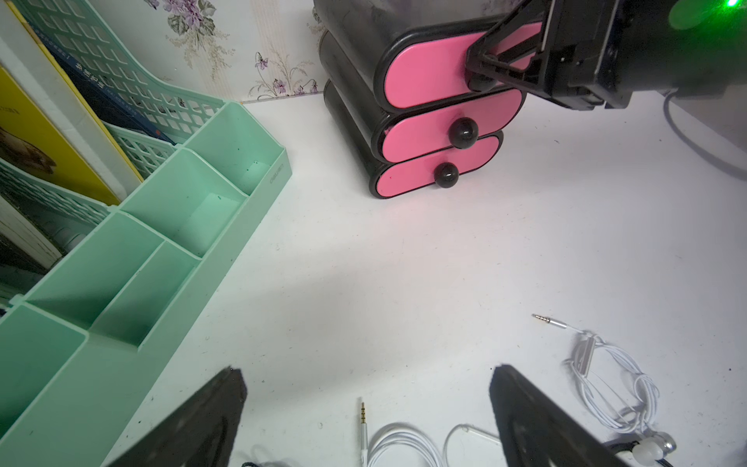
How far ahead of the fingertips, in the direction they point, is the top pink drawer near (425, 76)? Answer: Approximately 196 mm
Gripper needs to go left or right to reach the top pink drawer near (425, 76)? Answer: Right
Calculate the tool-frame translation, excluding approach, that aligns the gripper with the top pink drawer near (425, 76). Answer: 49 mm to the right; 97 mm up
